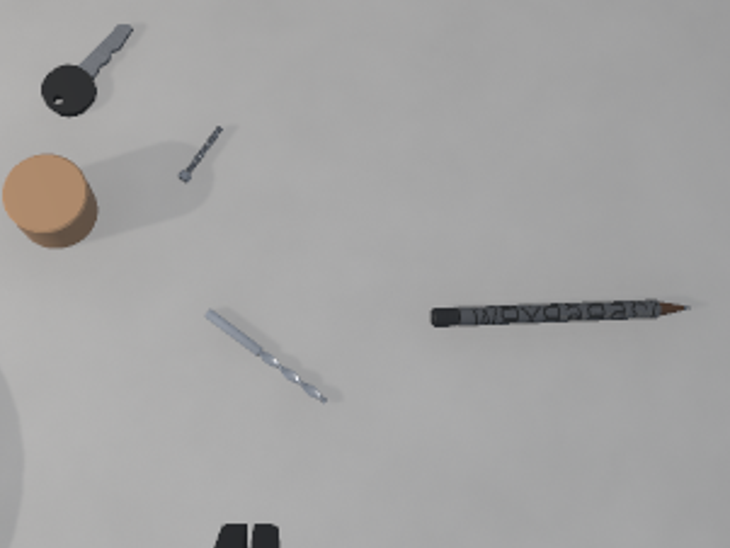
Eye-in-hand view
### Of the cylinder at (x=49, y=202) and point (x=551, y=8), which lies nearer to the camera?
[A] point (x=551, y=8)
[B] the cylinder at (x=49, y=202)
[B] the cylinder at (x=49, y=202)

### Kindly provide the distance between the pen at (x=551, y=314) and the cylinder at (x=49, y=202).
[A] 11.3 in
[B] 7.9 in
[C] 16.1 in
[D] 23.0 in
[B] 7.9 in

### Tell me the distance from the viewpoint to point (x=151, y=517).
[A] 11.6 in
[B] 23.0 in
[A] 11.6 in

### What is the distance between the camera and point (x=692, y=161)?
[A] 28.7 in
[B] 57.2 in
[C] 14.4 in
[C] 14.4 in

